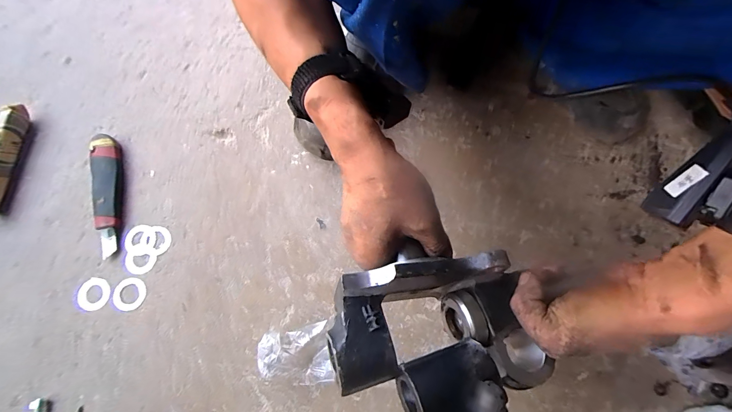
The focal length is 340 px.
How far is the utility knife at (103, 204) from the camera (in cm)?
46.6
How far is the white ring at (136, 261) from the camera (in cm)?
45.0
